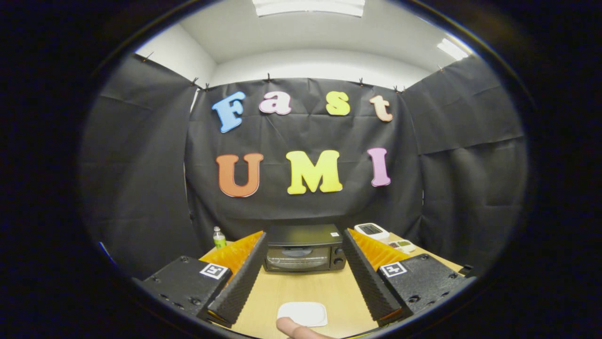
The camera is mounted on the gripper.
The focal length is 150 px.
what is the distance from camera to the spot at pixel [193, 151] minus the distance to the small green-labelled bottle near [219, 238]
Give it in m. My estimate is 0.273 meters.
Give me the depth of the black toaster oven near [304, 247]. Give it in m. Roughly 0.493 meters.
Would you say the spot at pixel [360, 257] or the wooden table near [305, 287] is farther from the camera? The wooden table near [305, 287] lies farther out.
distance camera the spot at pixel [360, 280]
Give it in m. The camera is 0.079 meters from the spot at pixel [360, 280].
